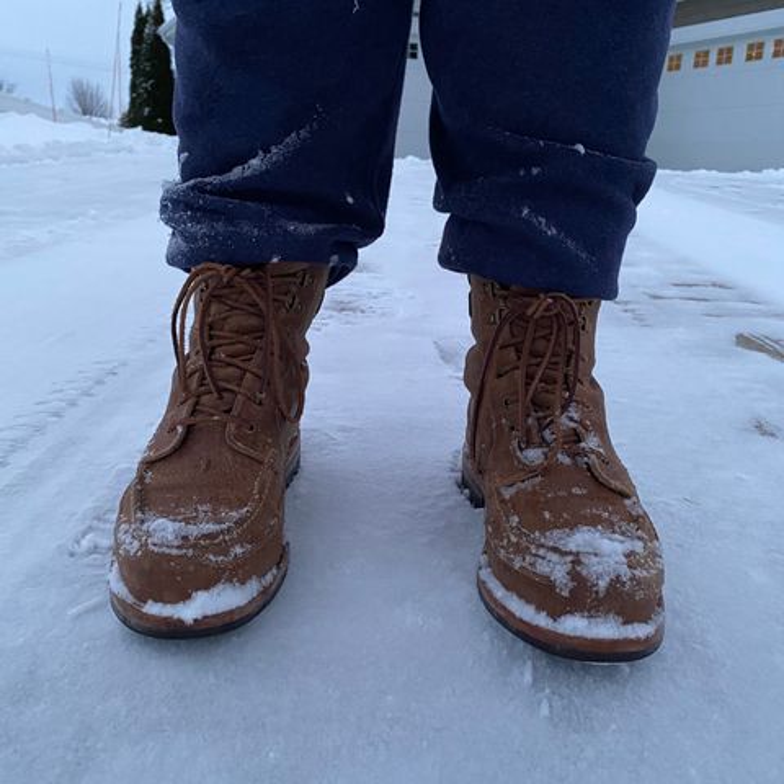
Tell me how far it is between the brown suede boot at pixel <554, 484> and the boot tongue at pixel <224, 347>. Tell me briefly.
About 24.9 centimetres apart.

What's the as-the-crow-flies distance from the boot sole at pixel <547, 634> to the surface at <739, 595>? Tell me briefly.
15.8 centimetres or so.

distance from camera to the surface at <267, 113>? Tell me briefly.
That's 76.9 centimetres.

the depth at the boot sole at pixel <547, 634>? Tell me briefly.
Maybe 66.5 centimetres.

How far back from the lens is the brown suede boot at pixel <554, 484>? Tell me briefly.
The brown suede boot at pixel <554, 484> sits about 73.0 centimetres away.

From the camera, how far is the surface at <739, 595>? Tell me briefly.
It's about 73.9 centimetres away.

